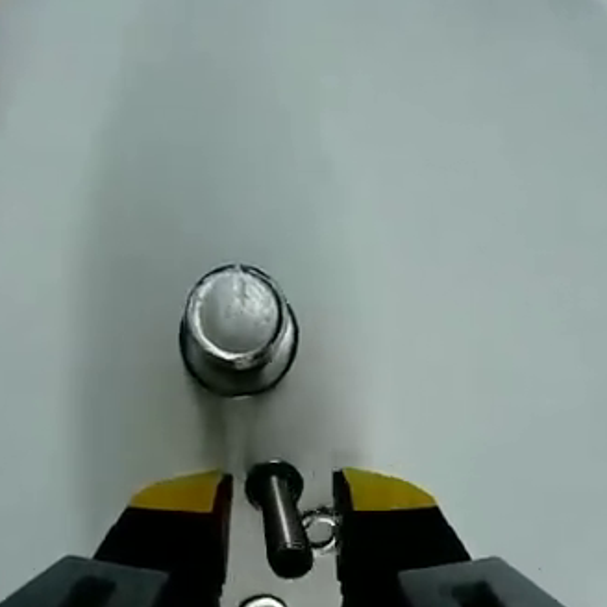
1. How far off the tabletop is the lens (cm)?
It's 13.6 cm up.
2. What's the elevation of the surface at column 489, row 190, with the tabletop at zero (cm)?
It's 0.0 cm up.
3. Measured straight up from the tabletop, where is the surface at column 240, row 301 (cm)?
Its height is 6.8 cm.
